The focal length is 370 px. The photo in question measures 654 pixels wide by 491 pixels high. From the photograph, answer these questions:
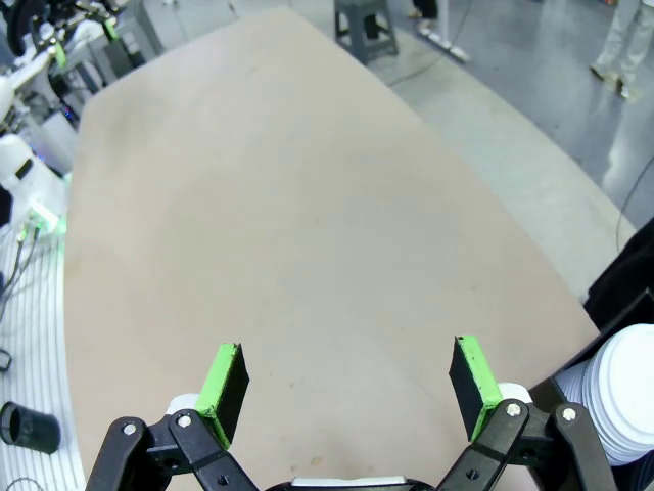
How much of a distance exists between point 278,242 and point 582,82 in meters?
2.564

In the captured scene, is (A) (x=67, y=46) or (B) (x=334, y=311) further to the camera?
(A) (x=67, y=46)

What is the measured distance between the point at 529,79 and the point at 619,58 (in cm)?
71.5

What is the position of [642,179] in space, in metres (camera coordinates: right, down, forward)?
(1.666, -0.388, 1.430)

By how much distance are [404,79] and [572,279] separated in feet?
4.983

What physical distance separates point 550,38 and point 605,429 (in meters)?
3.158

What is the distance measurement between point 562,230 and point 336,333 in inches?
55.67

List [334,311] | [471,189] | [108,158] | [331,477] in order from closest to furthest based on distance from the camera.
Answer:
1. [331,477]
2. [334,311]
3. [471,189]
4. [108,158]

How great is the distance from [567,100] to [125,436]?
250.5 centimetres

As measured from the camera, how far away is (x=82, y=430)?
1.175 feet

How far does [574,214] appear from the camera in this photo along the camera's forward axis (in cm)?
139.2

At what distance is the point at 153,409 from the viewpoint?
361mm

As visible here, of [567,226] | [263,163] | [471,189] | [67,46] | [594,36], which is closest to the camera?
[471,189]

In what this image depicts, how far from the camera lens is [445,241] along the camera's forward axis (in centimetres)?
40.6

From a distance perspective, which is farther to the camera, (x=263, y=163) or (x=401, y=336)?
(x=263, y=163)

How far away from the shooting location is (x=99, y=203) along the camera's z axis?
55.9 cm

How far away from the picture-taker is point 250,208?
0.480 meters

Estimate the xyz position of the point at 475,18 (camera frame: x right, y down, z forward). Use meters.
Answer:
(1.207, -1.896, 2.437)

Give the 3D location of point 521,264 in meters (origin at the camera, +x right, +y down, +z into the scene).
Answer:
(0.215, 0.013, 0.374)

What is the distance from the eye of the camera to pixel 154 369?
1.263 ft

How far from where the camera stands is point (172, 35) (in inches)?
114.86

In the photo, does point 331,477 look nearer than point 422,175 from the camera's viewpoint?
Yes

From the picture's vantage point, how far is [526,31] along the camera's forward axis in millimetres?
2288
